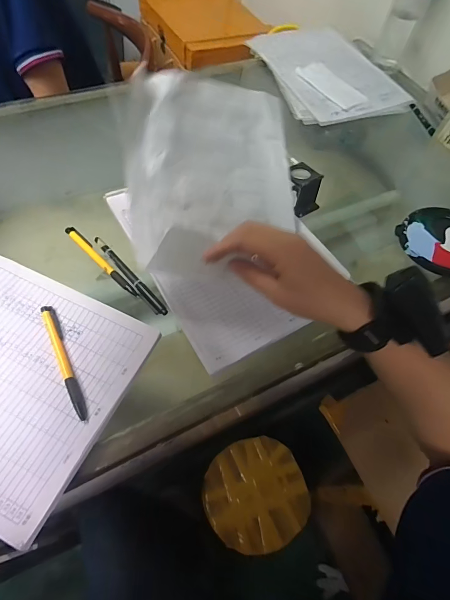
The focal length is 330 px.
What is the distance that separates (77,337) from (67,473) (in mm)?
133

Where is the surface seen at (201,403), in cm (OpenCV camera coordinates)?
(-2.5, 10.9, 34.6)

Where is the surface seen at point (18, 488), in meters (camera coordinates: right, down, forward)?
(-0.179, 0.164, 0.282)

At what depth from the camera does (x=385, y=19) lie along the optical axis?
0.652 metres

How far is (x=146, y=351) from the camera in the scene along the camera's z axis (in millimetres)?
353

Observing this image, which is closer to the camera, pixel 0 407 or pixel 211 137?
pixel 0 407

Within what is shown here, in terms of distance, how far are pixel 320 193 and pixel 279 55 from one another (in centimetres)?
36.7

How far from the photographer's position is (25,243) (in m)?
0.666

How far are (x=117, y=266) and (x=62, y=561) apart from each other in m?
0.960

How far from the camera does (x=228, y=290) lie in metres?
0.400

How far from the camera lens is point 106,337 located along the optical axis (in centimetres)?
36.0

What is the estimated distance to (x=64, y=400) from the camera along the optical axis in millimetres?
322

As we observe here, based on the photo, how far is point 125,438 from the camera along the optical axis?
0.323m

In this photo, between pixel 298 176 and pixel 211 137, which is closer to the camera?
pixel 211 137

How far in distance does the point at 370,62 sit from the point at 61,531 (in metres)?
1.227

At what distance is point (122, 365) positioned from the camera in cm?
34.5

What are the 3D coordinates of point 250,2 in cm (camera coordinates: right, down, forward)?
(8.3, -93.5, 109.6)

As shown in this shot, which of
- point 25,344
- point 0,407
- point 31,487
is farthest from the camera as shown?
point 25,344

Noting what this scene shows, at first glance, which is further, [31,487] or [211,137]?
[211,137]

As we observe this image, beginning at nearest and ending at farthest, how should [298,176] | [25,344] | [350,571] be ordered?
[25,344] → [298,176] → [350,571]

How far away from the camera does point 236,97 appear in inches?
16.10

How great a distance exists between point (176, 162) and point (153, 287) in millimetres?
143

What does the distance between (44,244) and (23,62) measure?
336 mm
